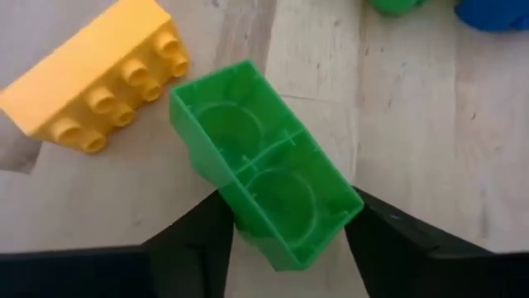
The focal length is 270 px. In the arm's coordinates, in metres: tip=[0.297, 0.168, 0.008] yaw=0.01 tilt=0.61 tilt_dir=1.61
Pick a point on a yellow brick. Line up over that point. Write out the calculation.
Yellow brick: at (95, 83)
Spot straight below the gripper: (291, 195)
Gap right in the image ≈ -0.071 m
Gap up in the image ≈ 0.037 m
Image right, in the arm's axes = (cos(yaw), sin(yaw)) = (cos(0.01), sin(0.01)) = (1.000, 0.010)
Image up, in the arm's axes = (-sin(yaw), cos(yaw)) = (-0.010, 1.000)
Move = gap right · image right + gap up · image up = -0.071 · (1.000, 0.010) + 0.037 · (-0.010, 1.000) = (-0.071, 0.036) m
New position = tip + move = (0.297, 0.168) + (-0.071, 0.036) = (0.226, 0.204) m
Distance to move = √((-0.071)² + 0.036²) = 0.080 m
Lined up before the move (within 0.02 m)? 0.080 ≥ 0.02, so no
